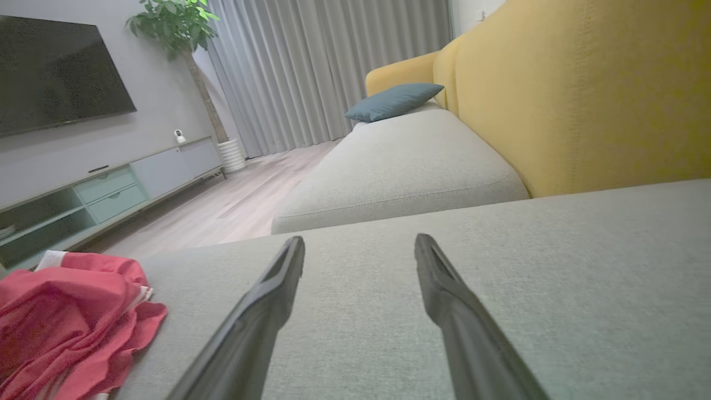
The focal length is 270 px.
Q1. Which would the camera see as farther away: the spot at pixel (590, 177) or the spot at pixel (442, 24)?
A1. The spot at pixel (442, 24).

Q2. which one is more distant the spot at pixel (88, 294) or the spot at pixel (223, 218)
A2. The spot at pixel (223, 218).

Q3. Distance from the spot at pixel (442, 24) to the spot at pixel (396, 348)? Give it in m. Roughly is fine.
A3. 3.7 meters.

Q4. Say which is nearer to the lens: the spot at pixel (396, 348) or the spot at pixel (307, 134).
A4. The spot at pixel (396, 348).

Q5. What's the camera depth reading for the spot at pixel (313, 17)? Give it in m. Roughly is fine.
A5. 3.2 meters.

